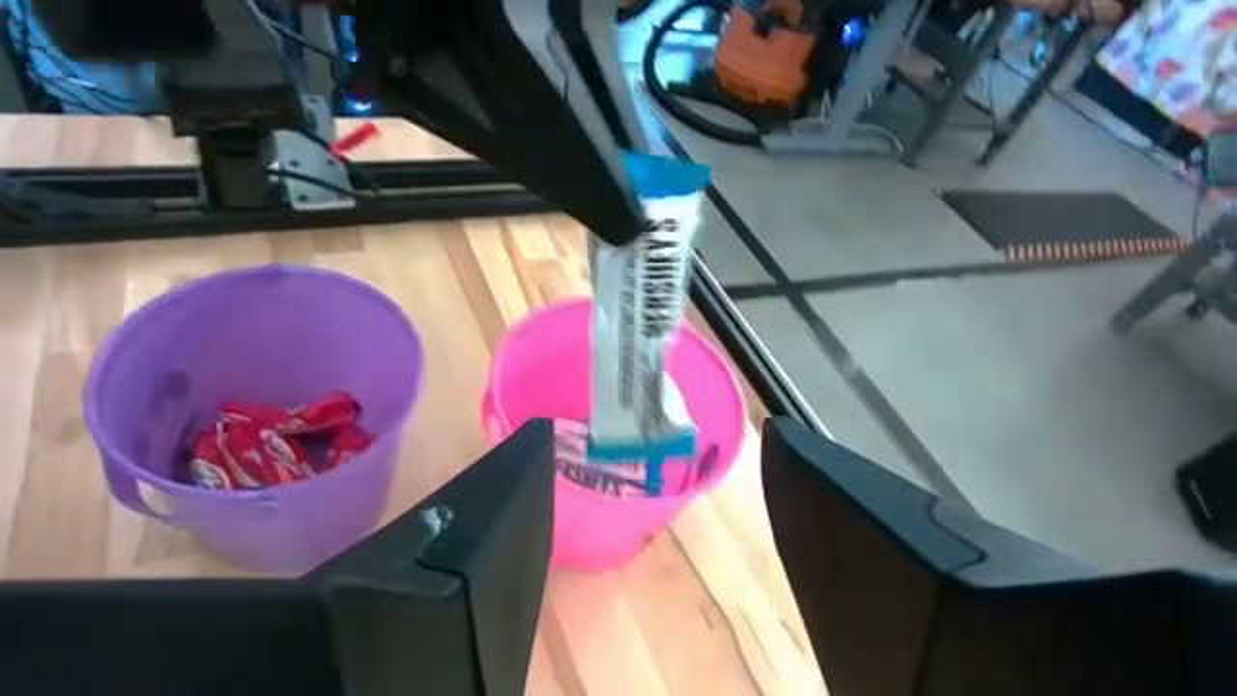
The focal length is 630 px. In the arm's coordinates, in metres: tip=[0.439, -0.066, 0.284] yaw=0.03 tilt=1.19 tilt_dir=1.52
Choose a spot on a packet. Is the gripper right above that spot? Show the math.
Packet: at (642, 428)
Where the gripper would land: below the picture
Offset right in the picture ≈ 0.007 m
Offset up in the picture ≈ 0.046 m
Picture right, in the arm's axes = (cos(yaw), sin(yaw)) = (cos(0.03), sin(0.03)) = (1.000, 0.030)
Picture up, in the arm's axes = (-sin(yaw), cos(yaw)) = (-0.030, 1.000)
Move = offset right · picture right + offset up · picture up = 0.007 · (1.000, 0.030) + 0.046 · (-0.030, 1.000) = (0.006, 0.046) m
Goal = tip + move = (0.439, -0.066) + (0.006, 0.046) = (0.445, -0.020) m
Distance to move = √(0.006² + 0.046²) = 0.046 m
Lined up (within 0.02 m)? 0.046 ≥ 0.02, so no
